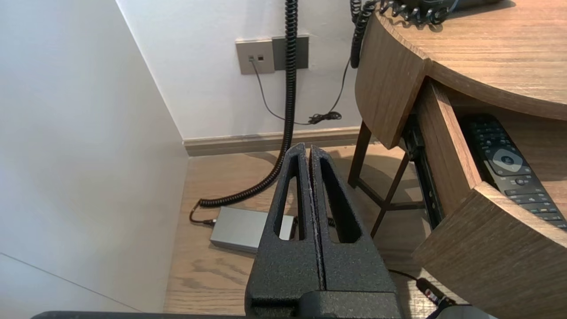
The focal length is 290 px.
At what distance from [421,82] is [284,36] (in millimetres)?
406

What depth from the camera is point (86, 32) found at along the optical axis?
0.455 metres

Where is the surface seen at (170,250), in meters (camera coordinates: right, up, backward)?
(-0.284, -0.216, -0.721)

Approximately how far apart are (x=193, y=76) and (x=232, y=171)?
30.4 cm

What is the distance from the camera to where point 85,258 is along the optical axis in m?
0.420

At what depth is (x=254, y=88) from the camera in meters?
0.745

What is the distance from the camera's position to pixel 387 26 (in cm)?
32.8

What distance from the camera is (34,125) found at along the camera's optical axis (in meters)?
0.349

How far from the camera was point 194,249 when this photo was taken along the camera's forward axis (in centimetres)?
72.7

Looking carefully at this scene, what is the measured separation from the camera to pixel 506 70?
0.279 meters

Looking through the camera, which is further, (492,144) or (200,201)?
(200,201)

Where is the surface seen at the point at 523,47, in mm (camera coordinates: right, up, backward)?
(255, 124, -303)

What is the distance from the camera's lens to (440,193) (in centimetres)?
29.7

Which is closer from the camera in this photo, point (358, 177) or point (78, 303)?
point (78, 303)

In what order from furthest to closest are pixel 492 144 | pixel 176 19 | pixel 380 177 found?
pixel 380 177 → pixel 176 19 → pixel 492 144

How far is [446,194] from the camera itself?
285 millimetres

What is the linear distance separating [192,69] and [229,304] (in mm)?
549

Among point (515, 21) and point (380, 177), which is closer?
point (515, 21)

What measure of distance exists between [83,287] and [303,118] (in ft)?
2.082

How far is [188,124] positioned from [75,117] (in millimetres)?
412

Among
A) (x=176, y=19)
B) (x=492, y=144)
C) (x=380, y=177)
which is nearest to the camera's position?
(x=492, y=144)

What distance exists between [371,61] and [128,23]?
1.662 ft

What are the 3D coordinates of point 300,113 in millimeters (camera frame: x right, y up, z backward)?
(49, 145, -827)
